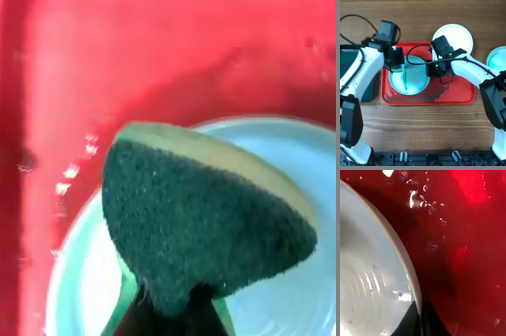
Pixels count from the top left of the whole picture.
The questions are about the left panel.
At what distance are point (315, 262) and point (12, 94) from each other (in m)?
0.17

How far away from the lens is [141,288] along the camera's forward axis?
8.5 cm

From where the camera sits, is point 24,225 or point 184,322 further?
point 24,225

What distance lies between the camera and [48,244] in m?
0.17

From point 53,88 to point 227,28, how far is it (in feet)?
0.28

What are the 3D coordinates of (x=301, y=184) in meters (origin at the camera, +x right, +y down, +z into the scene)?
(0.067, 0.008, 0.177)

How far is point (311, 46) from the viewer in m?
0.17

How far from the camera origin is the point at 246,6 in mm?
169

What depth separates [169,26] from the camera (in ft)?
0.55

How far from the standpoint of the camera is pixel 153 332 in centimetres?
7.4

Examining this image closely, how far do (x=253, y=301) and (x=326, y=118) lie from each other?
103mm

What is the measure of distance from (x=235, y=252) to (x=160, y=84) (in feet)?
0.35

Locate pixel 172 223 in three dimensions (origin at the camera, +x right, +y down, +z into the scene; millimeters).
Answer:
(1, 13, 82)

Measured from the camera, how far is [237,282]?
8.3cm

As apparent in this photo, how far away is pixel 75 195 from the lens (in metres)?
0.17

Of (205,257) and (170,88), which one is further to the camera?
(170,88)
